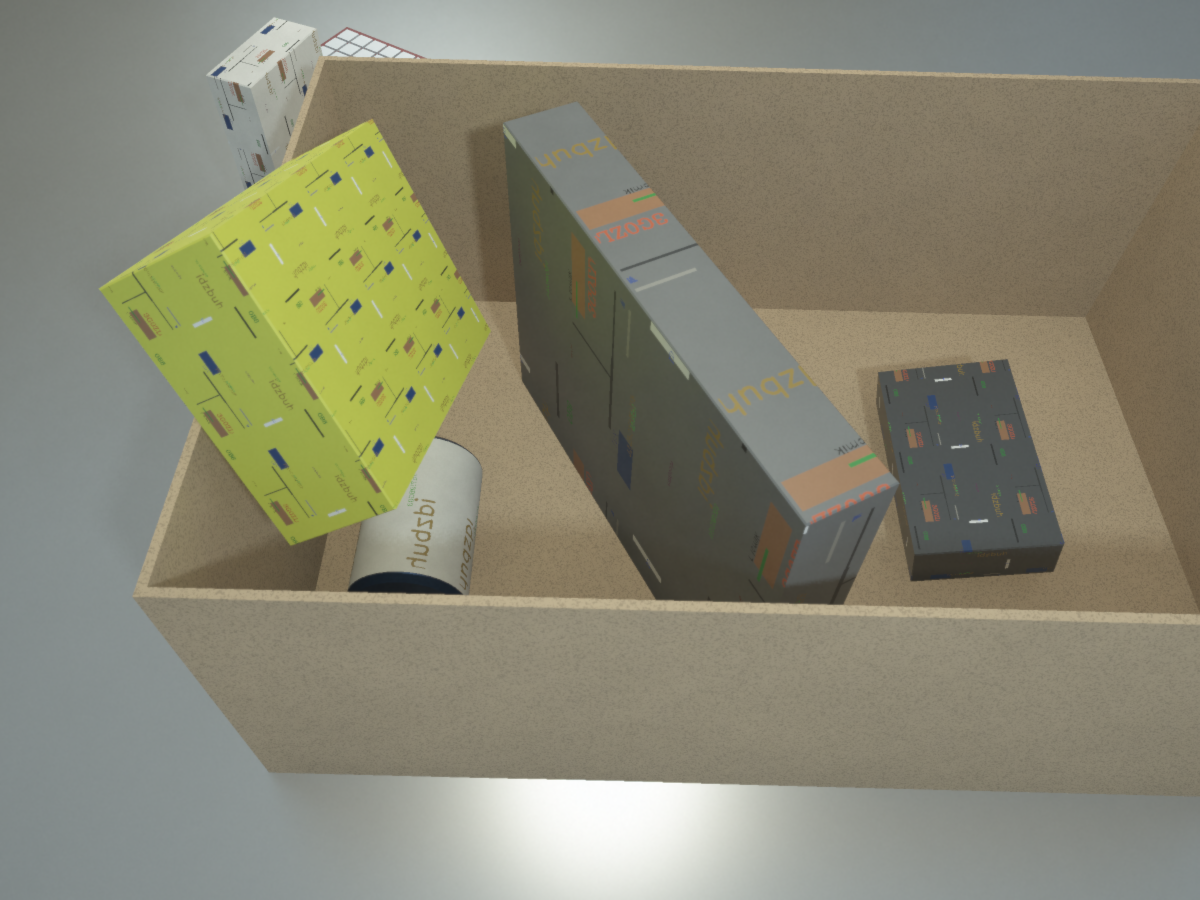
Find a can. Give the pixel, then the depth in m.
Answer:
(424,530), 0.592 m

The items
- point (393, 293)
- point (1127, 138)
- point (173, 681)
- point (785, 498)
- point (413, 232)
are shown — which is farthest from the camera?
point (1127, 138)

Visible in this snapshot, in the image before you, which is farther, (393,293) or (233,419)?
(393,293)

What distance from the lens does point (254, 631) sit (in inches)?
16.73

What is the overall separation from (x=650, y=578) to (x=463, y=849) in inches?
7.90

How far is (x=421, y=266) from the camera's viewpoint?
550 millimetres

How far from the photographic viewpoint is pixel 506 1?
1.10m

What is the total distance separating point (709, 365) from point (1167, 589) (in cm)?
41.1

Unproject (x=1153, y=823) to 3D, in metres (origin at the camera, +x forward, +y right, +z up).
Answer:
(0.568, 0.324, -0.219)

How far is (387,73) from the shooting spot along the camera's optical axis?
644 millimetres

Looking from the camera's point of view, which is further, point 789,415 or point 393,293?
point 393,293

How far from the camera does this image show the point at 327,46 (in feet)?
3.32

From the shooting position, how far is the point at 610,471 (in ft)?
2.08

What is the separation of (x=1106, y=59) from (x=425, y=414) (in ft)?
3.07

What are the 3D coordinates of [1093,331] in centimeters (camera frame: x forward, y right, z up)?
(79.8, 40.6, 9.7)

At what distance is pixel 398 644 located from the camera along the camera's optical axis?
0.43 metres

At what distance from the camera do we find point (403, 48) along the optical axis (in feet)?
3.41

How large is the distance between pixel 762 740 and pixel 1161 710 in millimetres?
195
